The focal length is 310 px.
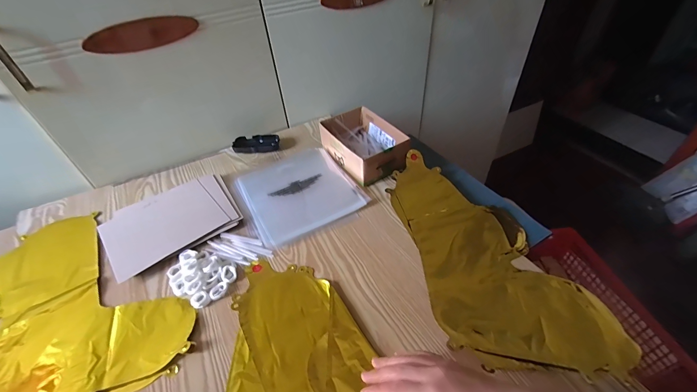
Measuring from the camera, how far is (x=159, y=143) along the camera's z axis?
701 millimetres

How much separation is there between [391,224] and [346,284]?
0.481 feet

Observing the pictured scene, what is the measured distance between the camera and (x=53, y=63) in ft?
1.758

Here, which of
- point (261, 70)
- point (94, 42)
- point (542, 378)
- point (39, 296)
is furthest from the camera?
point (261, 70)

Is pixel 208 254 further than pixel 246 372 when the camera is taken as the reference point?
Yes

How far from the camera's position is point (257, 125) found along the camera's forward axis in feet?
2.590

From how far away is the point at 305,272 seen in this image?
49.8 centimetres

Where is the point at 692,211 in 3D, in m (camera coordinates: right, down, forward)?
(1.744, 0.080, 1.547)

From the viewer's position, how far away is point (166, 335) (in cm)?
43.4

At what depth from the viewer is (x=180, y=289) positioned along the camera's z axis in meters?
0.483

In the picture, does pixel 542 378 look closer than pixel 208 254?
Yes

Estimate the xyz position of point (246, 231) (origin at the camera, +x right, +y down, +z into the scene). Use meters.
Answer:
(-0.190, 0.066, 0.569)

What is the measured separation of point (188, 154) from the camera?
738 mm

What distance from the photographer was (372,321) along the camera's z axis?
1.422 feet

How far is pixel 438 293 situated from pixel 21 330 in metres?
0.618

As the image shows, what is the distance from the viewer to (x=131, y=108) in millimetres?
640

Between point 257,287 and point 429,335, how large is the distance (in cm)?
26.6

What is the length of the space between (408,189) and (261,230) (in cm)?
29.7

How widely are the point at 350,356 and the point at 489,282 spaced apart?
237 mm

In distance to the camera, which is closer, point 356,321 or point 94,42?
point 356,321

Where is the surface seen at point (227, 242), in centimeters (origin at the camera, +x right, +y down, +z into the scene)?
(-21.8, 8.3, 54.7)

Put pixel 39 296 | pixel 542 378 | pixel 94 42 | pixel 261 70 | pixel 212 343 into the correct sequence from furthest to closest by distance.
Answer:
pixel 261 70
pixel 94 42
pixel 39 296
pixel 212 343
pixel 542 378

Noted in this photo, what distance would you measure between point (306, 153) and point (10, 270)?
56.9 centimetres
